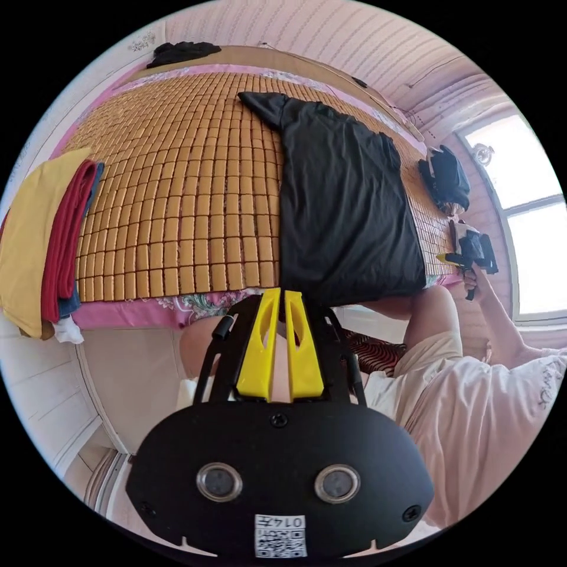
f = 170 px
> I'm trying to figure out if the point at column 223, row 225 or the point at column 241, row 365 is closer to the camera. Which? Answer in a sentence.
I'd say the point at column 241, row 365.
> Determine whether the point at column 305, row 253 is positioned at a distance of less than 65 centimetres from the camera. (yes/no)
yes
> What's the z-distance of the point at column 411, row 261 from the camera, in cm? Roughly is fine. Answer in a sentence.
It's 39 centimetres away.
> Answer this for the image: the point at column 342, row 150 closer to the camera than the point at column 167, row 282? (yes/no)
no
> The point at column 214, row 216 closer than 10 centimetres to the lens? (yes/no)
no
